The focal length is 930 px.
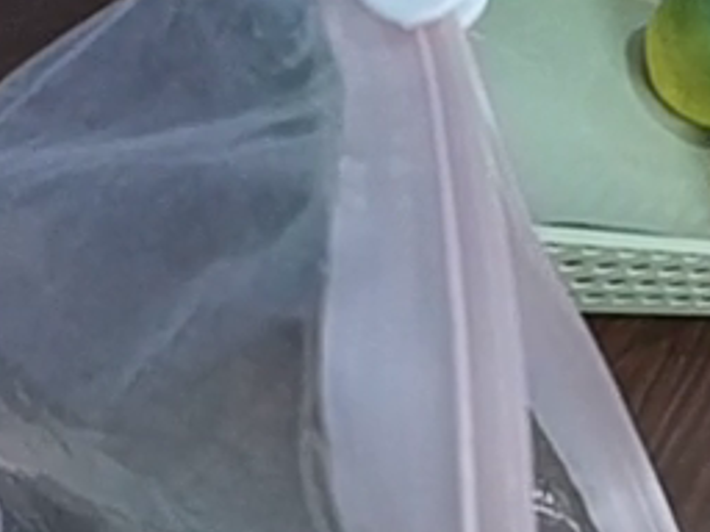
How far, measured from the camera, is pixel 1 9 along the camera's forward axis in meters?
0.348

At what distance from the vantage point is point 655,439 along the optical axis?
0.363 m

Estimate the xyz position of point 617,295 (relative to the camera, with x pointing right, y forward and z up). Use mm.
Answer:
(103, 360, -12)

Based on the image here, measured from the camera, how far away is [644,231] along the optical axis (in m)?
0.408

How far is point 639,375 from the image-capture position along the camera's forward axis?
37.5 centimetres

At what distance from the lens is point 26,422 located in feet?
0.847

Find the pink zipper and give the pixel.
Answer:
[453, 386]

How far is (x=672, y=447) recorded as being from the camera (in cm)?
36.5

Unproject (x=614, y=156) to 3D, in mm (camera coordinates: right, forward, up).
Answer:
(120, 420, 51)

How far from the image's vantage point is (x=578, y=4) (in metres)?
0.456

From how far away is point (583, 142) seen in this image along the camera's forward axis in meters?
0.417
